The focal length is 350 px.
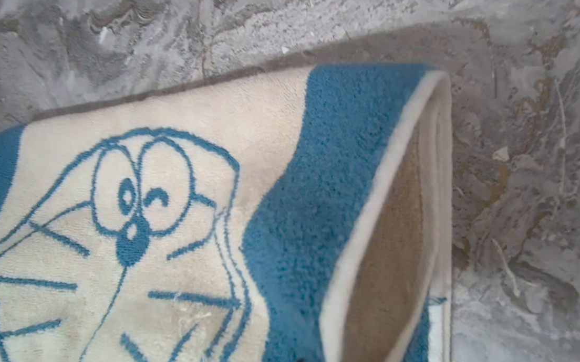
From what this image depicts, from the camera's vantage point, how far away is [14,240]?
260 mm

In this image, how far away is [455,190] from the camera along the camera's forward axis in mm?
151

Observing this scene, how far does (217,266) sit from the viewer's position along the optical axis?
0.565ft

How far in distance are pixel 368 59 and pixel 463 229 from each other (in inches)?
3.45

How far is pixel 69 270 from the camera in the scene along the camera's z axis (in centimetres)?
22.9

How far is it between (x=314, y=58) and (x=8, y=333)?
0.242 metres

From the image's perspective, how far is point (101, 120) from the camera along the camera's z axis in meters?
0.250

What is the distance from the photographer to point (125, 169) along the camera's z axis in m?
0.225

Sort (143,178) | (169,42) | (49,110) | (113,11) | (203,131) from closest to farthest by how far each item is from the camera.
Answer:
(203,131), (143,178), (169,42), (113,11), (49,110)

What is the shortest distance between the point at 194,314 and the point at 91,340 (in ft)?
0.233

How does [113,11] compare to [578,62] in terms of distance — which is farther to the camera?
[113,11]

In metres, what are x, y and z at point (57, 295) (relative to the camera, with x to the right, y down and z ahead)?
(-0.140, 0.065, 0.226)

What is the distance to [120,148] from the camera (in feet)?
0.760

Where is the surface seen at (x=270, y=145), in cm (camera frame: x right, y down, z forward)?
(-0.9, -1.6, 16.5)

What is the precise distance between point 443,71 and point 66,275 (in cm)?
24.1

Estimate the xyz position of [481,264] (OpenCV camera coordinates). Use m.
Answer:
(0.082, 0.033, 0.145)

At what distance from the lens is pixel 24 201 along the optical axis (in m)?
0.269

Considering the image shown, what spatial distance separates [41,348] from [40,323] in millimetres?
14

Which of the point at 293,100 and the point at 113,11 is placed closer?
the point at 293,100

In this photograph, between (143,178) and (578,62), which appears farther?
(143,178)

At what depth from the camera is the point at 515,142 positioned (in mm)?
139

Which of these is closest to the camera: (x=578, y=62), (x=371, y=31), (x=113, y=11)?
(x=578, y=62)

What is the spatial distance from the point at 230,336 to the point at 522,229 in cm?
13.2
